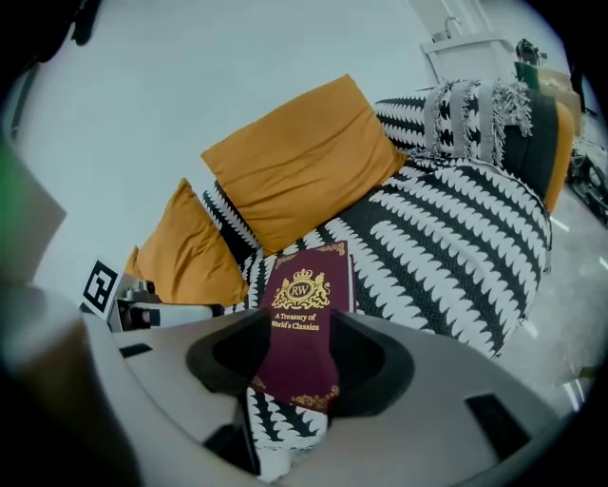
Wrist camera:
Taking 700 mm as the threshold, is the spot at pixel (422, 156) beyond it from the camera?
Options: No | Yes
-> No
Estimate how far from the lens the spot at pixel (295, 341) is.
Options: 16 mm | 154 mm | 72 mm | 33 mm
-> 154 mm
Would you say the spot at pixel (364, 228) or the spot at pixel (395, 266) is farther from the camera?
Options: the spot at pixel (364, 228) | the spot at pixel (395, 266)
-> the spot at pixel (364, 228)
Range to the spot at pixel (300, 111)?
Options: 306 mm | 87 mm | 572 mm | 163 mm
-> 306 mm
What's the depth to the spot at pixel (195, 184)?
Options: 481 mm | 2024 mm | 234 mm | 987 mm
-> 481 mm
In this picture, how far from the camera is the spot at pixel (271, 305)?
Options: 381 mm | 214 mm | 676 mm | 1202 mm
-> 214 mm
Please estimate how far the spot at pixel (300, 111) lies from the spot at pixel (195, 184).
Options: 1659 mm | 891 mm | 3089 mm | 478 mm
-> 478 mm
